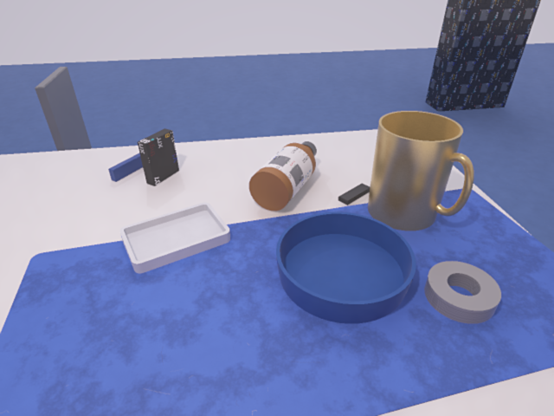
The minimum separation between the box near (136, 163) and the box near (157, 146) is 0.04 m.
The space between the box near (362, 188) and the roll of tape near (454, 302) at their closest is 0.16 m.
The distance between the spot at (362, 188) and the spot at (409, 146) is 0.15 m.
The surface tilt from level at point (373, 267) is 0°.
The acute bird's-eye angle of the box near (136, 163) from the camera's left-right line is 60°.
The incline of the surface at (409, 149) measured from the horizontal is 90°.
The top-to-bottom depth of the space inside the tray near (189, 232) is 0.01 m.
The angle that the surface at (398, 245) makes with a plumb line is 6°.
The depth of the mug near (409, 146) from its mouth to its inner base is 0.12 m.
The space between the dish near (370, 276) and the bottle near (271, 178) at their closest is 0.05 m.
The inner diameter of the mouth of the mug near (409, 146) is 0.09 m.
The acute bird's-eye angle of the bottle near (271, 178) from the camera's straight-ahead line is 26°.
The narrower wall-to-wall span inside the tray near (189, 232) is 0.07 m.
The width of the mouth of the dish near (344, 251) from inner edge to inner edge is 0.14 m.
